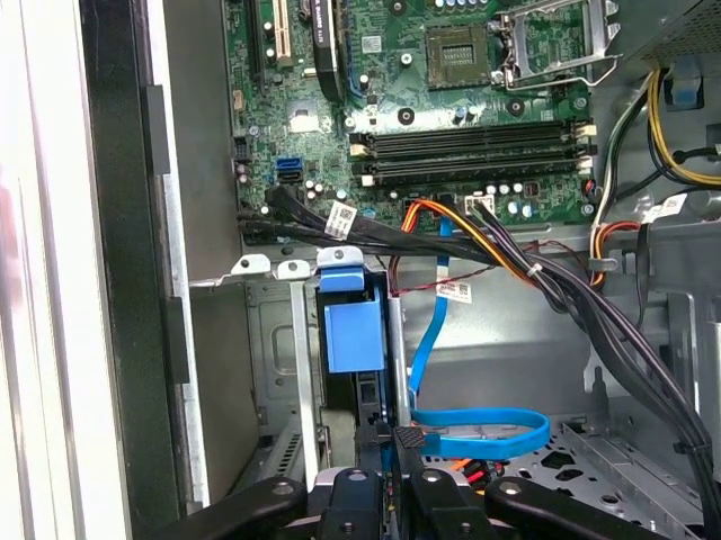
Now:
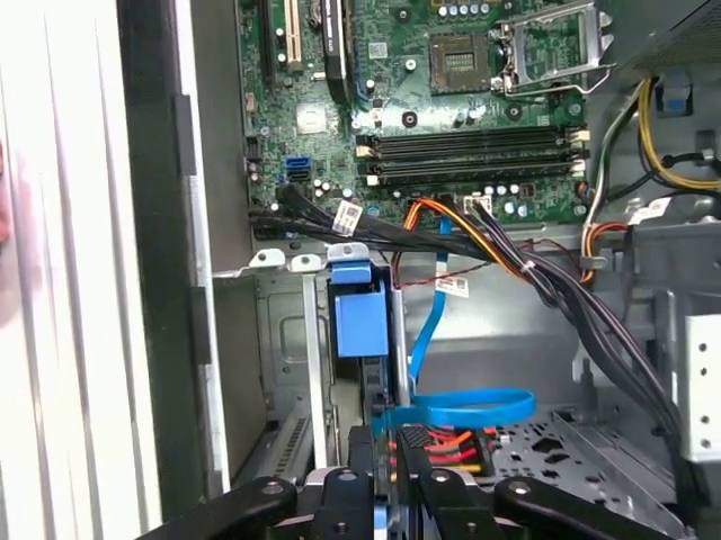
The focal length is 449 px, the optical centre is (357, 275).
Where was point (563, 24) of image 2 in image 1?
[566, 14]
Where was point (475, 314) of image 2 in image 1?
[479, 321]
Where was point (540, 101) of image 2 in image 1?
[543, 95]
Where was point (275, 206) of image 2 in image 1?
[265, 209]
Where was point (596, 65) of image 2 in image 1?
[602, 56]
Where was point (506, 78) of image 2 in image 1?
[507, 71]
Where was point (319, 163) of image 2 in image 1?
[311, 164]
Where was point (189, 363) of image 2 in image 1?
[164, 382]
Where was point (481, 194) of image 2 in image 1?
[483, 193]
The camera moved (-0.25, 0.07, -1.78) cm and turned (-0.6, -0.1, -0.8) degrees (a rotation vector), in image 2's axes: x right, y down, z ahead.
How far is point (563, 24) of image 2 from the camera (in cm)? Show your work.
In image 1: (566, 14)
Lens distortion: small
Without the rotation = (566, 14) rotated by (0.6, 0.1, 0.8) degrees = (572, 10)
Parallax in y = 10 − 24 = -14 px
Pixels from centre = 10 − 275 = -265 px
Depth = (focal length × move down − pixels from centre × move ahead) / parallax = (449 × 0.07 − (-265) × (-1.78)) / (-14) = (31.43 − 471.7) / (-14) = -440.27 / (-14) = 31.4 cm
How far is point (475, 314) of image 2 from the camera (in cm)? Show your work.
In image 1: (479, 321)
Lens distortion: small
Without the rotation = (479, 321) rotated by (0.6, 0.1, 0.8) degrees = (479, 318)
Parallax in x = 479 − 475 = 4 px, too small to triangulate
Depth by eye ≈ 34.5 cm
